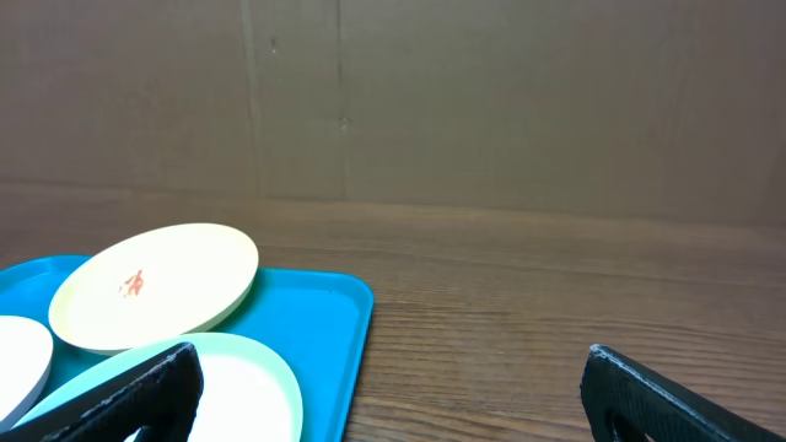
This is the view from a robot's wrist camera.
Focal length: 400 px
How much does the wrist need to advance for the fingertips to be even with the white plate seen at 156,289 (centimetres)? 27.0 centimetres
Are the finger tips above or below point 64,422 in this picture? above
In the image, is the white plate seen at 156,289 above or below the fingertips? above
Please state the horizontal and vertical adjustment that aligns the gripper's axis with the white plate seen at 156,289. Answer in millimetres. 243 millimetres to the left, 165 millimetres down
